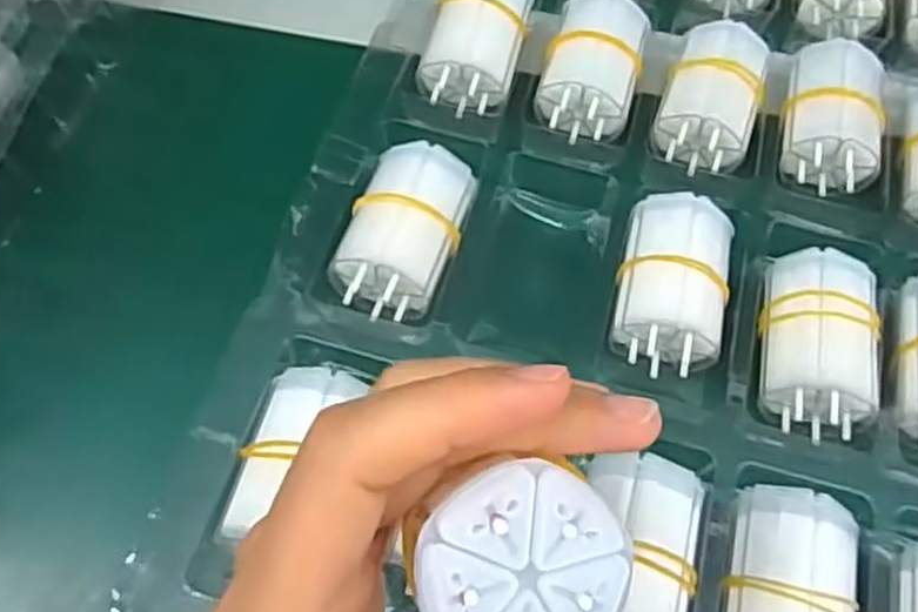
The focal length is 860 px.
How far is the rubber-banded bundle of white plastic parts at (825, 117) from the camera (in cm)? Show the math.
Edges: (833, 39), (824, 196)
Actual span ~ 6.6 cm
Span in pixels = sqrt((833 - 824)**2 + (196 - 39)**2) = 157 px
Depth = focal length * actual span / span in pixels = 860 * 6.6 / 157 = 36.2 cm
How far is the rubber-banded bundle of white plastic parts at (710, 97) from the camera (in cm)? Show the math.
Edges: (736, 21), (689, 175)
Actual span ~ 6.8 cm
Span in pixels = sqrt((736 - 689)**2 + (175 - 21)**2) = 161 px
Depth = focal length * actual span / span in pixels = 860 * 6.8 / 161 = 36.3 cm
